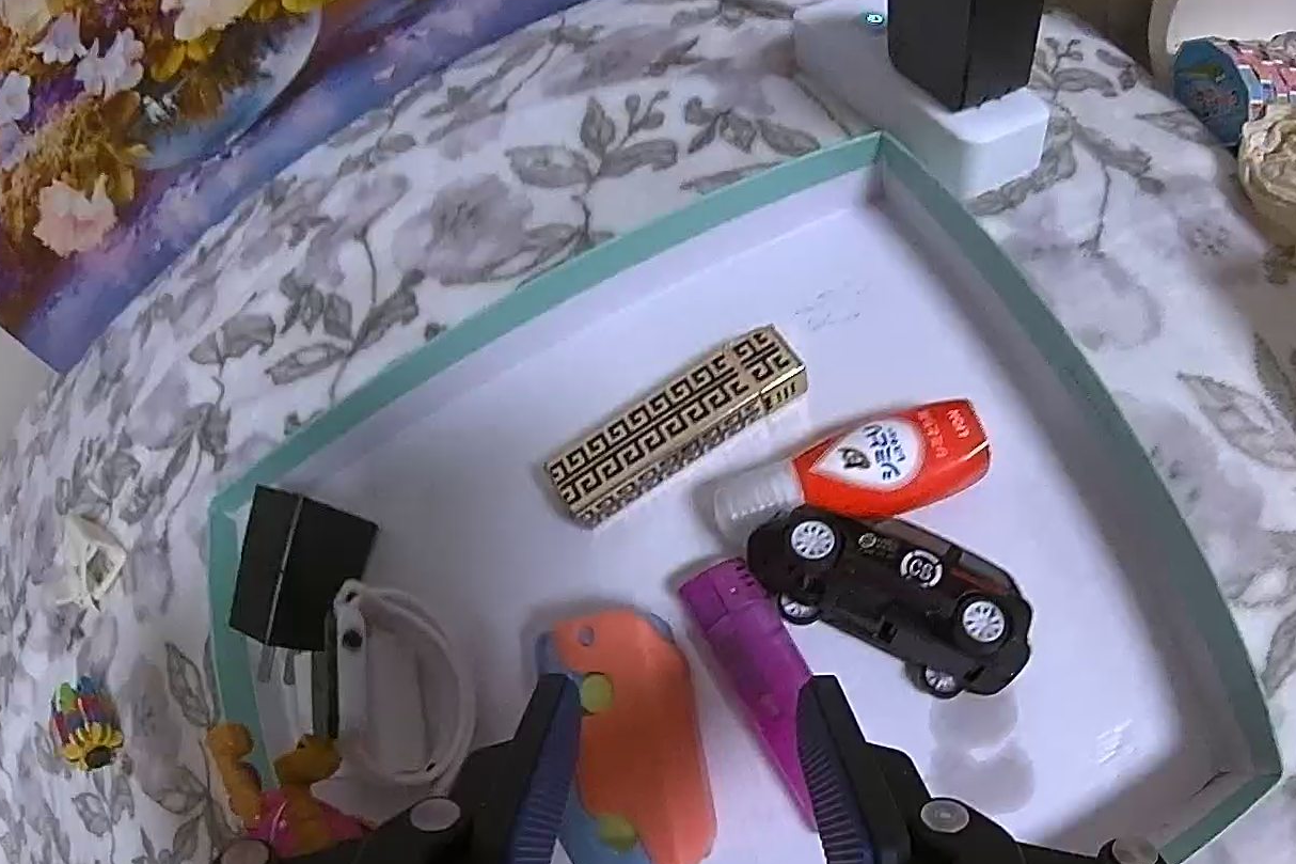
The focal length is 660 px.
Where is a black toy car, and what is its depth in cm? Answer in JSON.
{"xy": [896, 587], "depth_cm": 14.4}
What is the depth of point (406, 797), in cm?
18.9
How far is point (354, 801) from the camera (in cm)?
19.3
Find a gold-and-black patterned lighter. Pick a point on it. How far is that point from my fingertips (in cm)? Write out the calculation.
Where the fingertips would meet: pixel (685, 698), depth ≈ 12.9 cm
Gold-and-black patterned lighter: pixel (754, 376), depth ≈ 18.4 cm
Forward = object depth - fingertip depth = 18.4 - 12.9 = 5.5 cm
Right of the fingertips ≈ 2.0 cm
Down from the fingertips ≈ -7.7 cm
Total distance = √(forward² + right² + down²) = √(5.5² + 2.0² + (-7.7)²) = 9.7 cm
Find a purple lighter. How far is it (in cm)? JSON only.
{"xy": [754, 650], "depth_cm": 16.8}
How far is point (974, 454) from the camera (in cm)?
15.9
